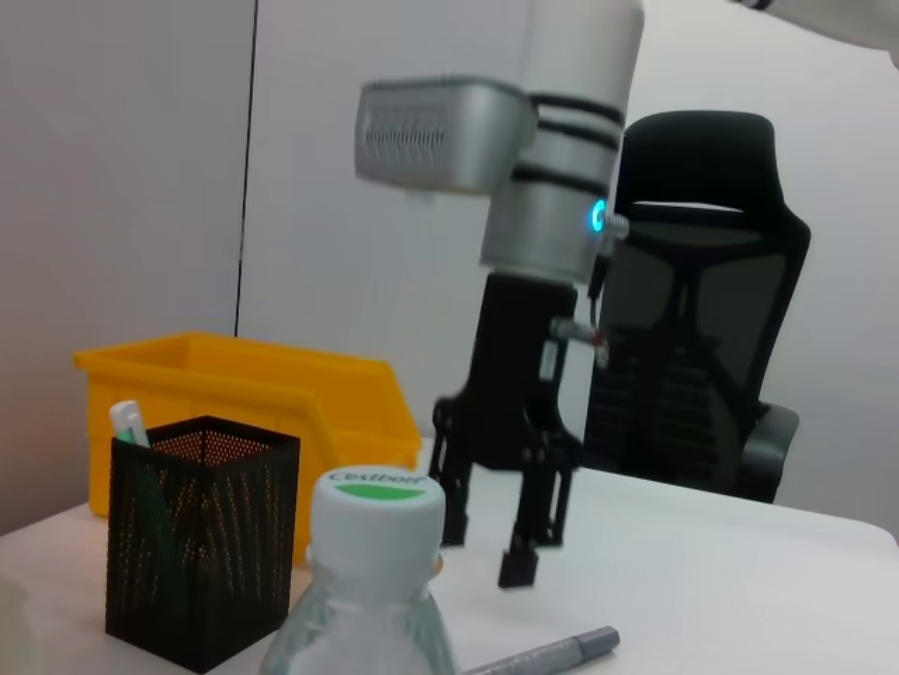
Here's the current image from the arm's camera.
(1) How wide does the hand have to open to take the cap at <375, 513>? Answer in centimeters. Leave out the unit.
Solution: 3.0
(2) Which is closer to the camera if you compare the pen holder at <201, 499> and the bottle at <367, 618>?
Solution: bottle
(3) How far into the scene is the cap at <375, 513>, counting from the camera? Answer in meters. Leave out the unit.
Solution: 0.188
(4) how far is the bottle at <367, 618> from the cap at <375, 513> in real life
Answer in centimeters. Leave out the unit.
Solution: 2.4
